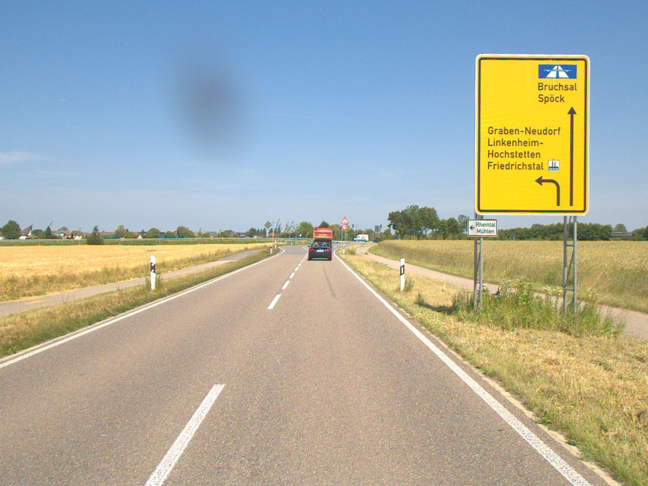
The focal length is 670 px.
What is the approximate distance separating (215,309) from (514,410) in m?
10.0

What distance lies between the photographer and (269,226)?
7022cm

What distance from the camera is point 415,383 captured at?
7.24m

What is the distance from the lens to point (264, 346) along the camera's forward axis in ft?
32.1

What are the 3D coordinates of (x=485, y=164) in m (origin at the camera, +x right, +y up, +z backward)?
(3.19, 1.47, -13.17)

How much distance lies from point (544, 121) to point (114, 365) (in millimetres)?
9260

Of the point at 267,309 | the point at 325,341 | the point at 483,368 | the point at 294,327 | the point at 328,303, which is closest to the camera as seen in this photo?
the point at 483,368

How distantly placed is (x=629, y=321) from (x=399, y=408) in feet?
36.9

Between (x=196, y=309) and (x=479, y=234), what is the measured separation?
21.3 feet

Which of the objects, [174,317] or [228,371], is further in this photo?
[174,317]

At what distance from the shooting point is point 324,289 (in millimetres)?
20889

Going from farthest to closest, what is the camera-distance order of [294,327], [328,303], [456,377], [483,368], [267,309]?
[328,303]
[267,309]
[294,327]
[483,368]
[456,377]

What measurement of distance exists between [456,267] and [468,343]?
3438 centimetres

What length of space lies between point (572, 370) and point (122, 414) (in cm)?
526

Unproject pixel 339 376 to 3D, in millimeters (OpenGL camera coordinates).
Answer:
(181, -1450, -7643)

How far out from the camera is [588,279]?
2508 cm

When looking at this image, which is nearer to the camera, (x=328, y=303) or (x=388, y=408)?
(x=388, y=408)

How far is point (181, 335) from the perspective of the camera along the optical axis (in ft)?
35.9

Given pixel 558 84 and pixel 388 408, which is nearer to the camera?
pixel 388 408

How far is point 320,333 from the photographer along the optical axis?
11.2m

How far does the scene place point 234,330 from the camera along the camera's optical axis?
37.4 ft

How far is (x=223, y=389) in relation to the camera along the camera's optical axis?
274 inches

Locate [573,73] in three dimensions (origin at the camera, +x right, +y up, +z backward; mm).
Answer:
(4933, 3199, -13147)
